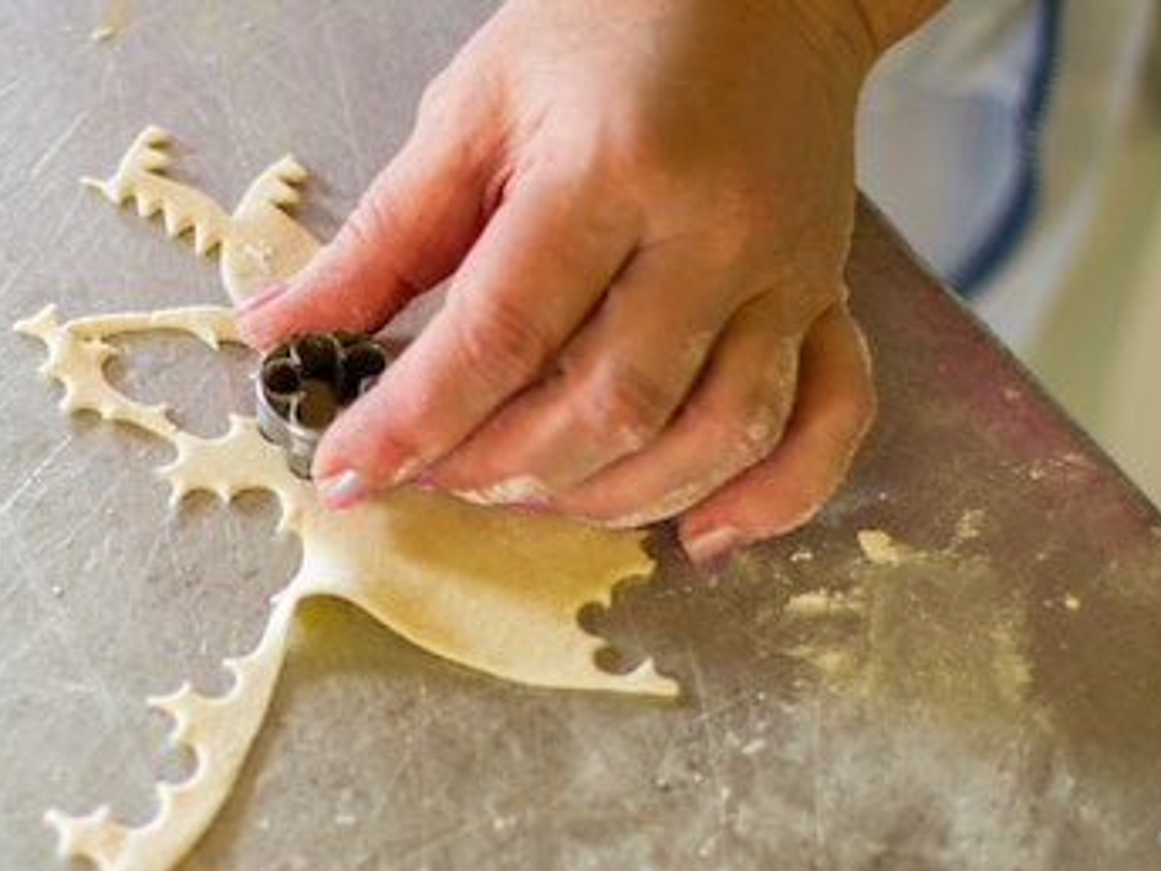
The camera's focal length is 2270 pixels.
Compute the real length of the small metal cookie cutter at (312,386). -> 28 mm
